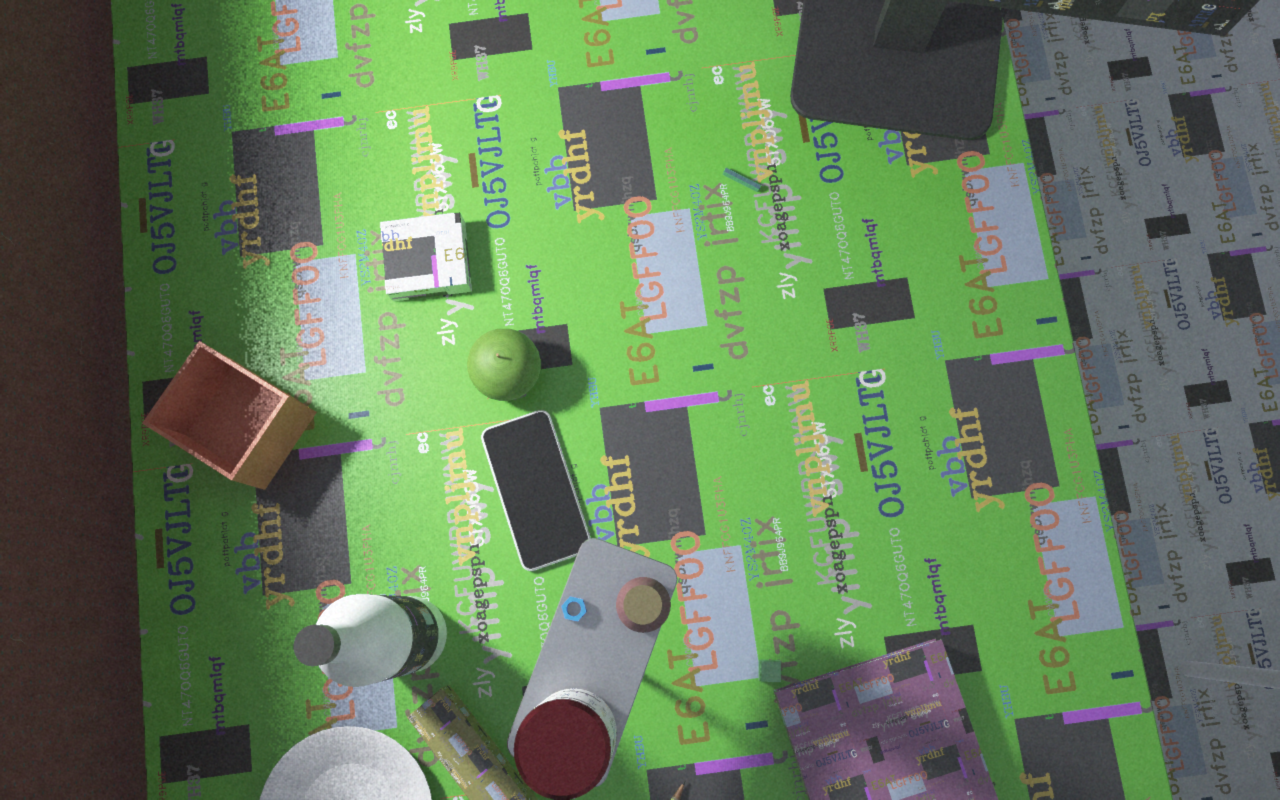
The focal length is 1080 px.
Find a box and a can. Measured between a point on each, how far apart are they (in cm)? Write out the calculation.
Box: pixel (425, 256), depth: about 112.9 cm
Can: pixel (565, 744), depth: about 81.3 cm
Offset across the image: about 44.4 cm
Depth offset = 112.9 - 81.3 = 31.6 cm
Distance = sqrt(offset across the image^2 + depth offset^2) = sqrt(44.4^2 + 31.6^2) = 54.5 cm
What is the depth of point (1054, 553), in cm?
108.7
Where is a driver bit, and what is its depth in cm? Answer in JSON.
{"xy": [742, 179], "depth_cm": 116.1}
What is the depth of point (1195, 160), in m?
2.14
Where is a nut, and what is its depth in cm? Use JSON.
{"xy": [566, 606], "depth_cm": 93.0}
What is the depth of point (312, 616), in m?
1.09
